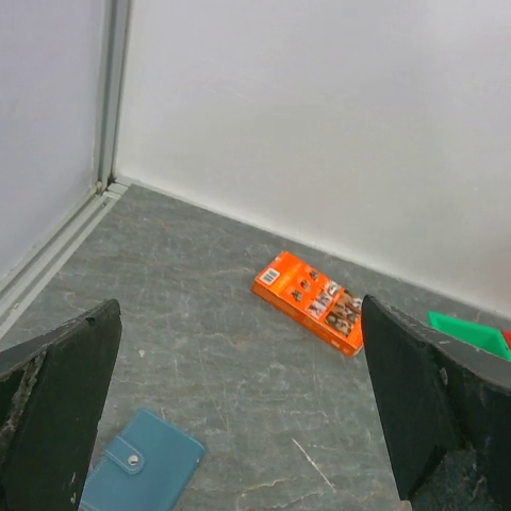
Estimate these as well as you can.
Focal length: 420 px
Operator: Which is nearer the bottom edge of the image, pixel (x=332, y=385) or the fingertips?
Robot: Pixel (x=332, y=385)
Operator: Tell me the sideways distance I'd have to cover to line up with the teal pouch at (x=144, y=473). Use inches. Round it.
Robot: Left: 4 inches
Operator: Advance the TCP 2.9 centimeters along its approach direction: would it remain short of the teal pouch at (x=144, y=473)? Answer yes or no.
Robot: No
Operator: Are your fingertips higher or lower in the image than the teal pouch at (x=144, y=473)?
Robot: Higher
